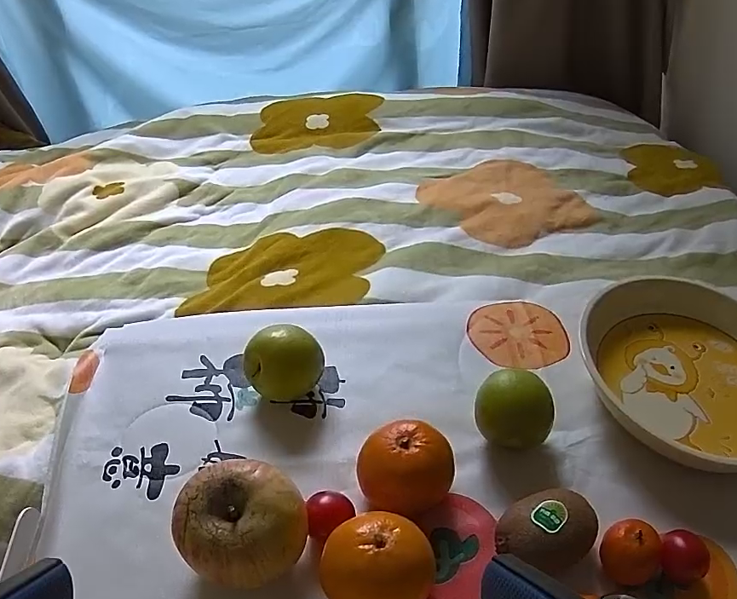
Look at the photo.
Prompt: Quick one: depth of the kiwi at column 547, row 531?
A: 1281 millimetres B: 317 millimetres C: 158 millimetres D: 637 millimetres
Response: B

Prompt: camera to the spot at column 296, row 284 longer than camera to the flowered quilt at column 201, row 201?
A: No B: Yes
Response: A

Prompt: How far is the brown apple at column 239, row 522 from me, looking through this camera?
A: 166 millimetres B: 305 millimetres
Response: B

Prompt: Estimate how far from the lens the spot at column 728, row 29 is.
A: 1174 millimetres B: 2047 millimetres C: 3570 millimetres
Response: A

Prompt: When you look at this picture and think about how far things are from the camera, which would you say is nearer, the spot at column 92, row 313 or the spot at column 586, row 199?
A: the spot at column 92, row 313 B: the spot at column 586, row 199
Response: A

Prompt: Please identify which of the spot at column 636, row 393 and the spot at column 401, row 169 is nearest the camera.
A: the spot at column 636, row 393 B: the spot at column 401, row 169
Response: A

Prompt: What distance separates the spot at column 285, row 266 from the camera?
A: 1704 millimetres B: 897 millimetres C: 3235 millimetres D: 6144 millimetres
Response: B

